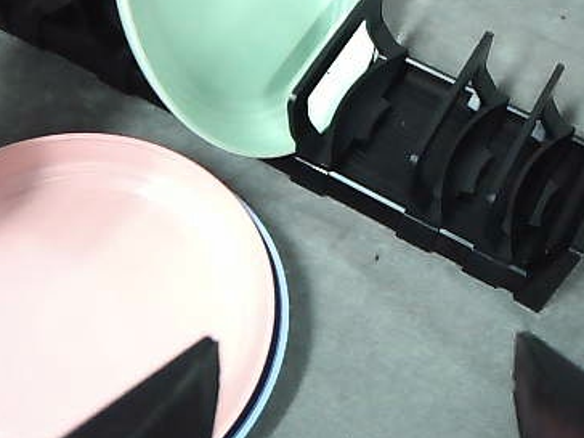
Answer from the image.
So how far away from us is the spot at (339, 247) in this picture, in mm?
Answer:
The spot at (339, 247) sits about 433 mm away.
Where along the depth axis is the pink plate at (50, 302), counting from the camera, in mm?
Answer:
It's 417 mm away.
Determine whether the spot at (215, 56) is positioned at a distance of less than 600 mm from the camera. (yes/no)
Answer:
Yes
